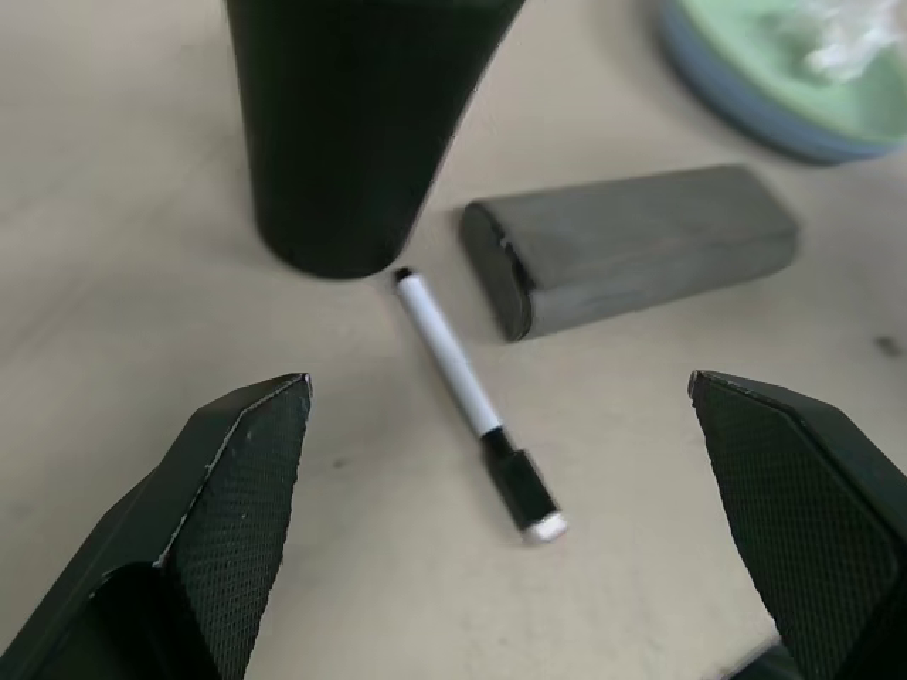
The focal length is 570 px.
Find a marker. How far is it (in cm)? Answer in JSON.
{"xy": [536, 516], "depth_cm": 17.7}
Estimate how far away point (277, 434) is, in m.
0.085
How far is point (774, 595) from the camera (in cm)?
7.6
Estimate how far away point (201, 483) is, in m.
0.063
